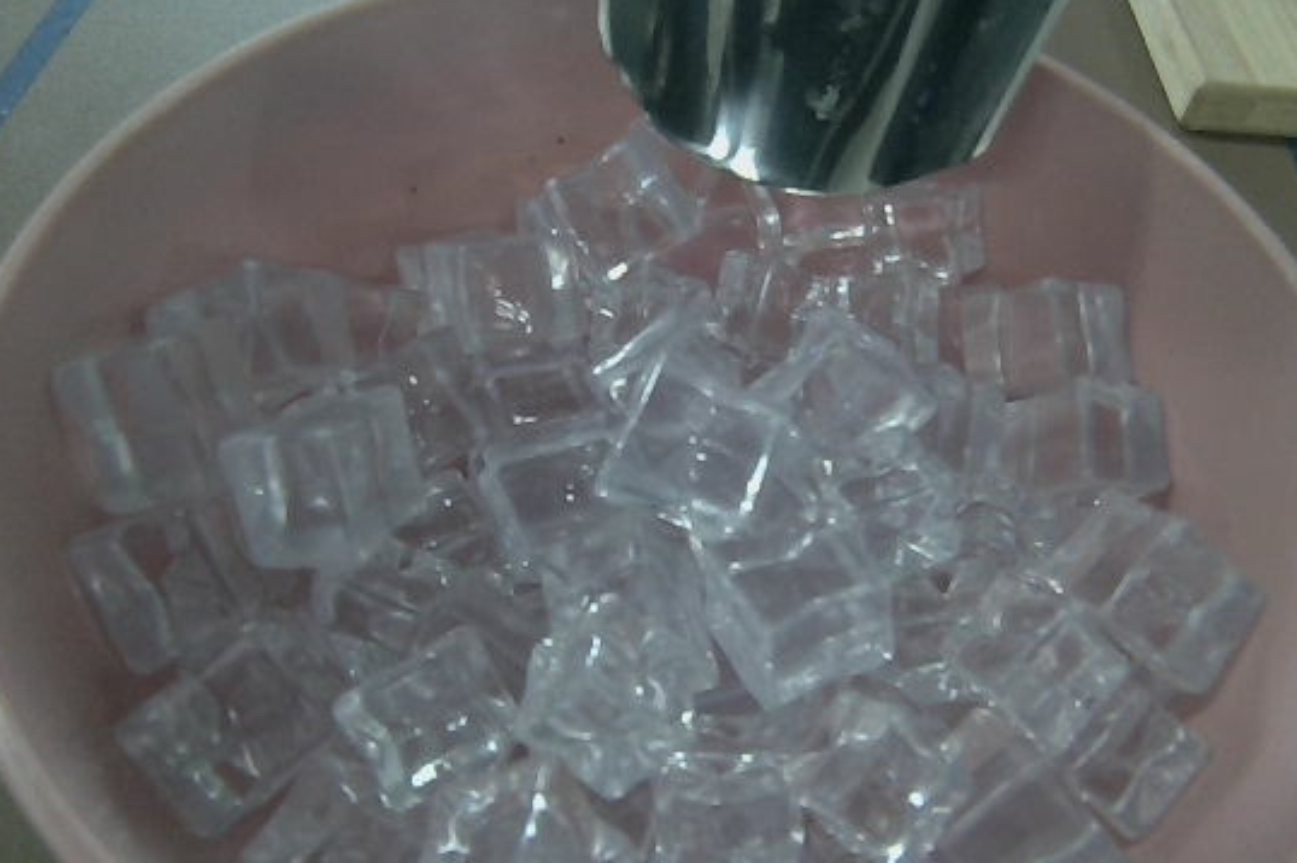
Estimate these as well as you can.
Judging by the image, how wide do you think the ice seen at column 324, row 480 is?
Around 2.9 centimeters.
